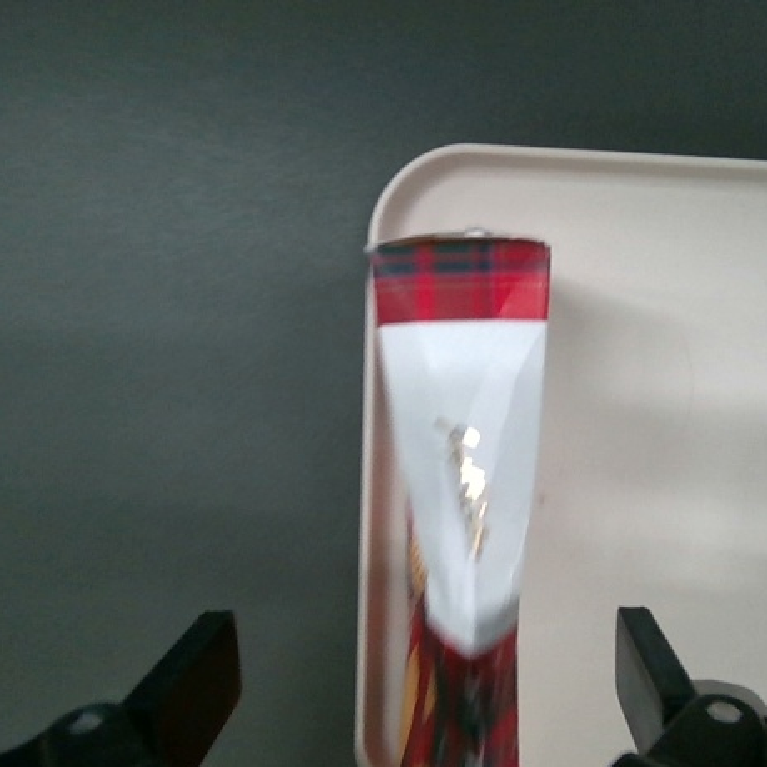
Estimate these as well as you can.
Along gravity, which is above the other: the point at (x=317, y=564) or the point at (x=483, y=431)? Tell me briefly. It's the point at (x=483, y=431).
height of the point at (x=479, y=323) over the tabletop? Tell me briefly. It's 10.4 cm up.
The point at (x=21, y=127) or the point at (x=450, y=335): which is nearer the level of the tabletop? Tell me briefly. The point at (x=21, y=127) is lower.
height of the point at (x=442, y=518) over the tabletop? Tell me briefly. Its height is 10.9 cm.
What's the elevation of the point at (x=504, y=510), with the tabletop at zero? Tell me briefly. Its height is 10.9 cm.
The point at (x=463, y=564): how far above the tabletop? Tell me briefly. Its height is 11.1 cm.
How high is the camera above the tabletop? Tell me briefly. It's 24.5 cm up.
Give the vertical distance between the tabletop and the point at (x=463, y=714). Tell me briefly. It's 10.9 cm up.
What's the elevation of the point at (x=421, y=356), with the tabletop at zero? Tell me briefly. It's 10.3 cm up.
